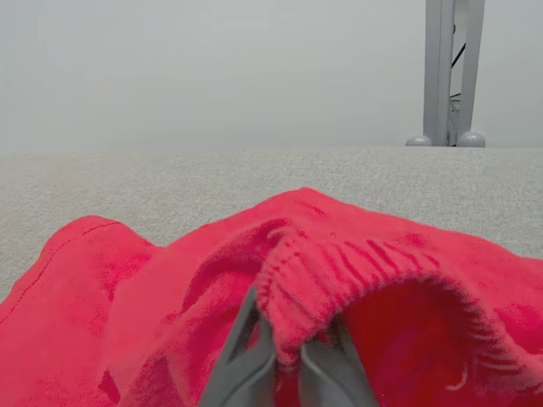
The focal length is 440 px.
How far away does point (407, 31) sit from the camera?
1.945 feet

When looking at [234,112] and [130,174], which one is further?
[234,112]

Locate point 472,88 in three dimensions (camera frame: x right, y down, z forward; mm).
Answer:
(272, -156, 610)

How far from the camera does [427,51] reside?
60.0 cm

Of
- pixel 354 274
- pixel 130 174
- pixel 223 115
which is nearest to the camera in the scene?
pixel 354 274

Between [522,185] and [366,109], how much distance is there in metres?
0.386

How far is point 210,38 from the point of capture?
68.2 cm

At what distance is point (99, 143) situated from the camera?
2.840 feet

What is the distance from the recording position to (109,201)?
0.378 m

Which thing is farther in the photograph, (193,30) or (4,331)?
(193,30)

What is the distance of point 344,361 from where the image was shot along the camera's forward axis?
0.074 meters

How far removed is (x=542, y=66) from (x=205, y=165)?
0.453m

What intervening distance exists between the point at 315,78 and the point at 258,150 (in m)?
0.280

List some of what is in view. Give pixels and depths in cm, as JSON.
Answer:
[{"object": "waistband", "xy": [372, 263], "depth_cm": 8.8}]

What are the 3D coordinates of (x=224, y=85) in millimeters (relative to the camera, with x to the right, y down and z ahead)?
(-73, -183, 716)

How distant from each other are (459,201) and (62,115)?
2.565 ft

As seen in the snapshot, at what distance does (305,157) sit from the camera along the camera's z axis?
39.5 cm

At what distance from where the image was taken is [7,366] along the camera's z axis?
0.738 ft
